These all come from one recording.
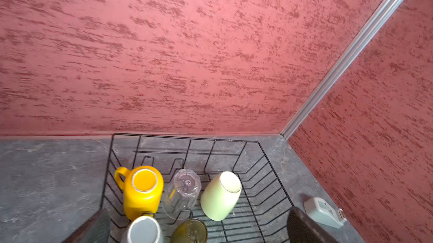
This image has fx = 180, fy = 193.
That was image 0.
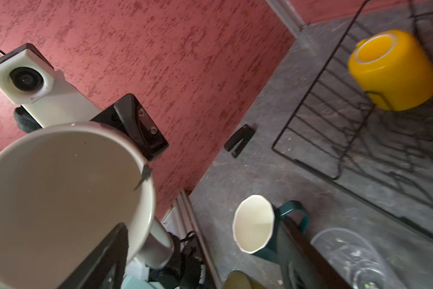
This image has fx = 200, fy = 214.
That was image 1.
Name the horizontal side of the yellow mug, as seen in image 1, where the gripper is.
Left

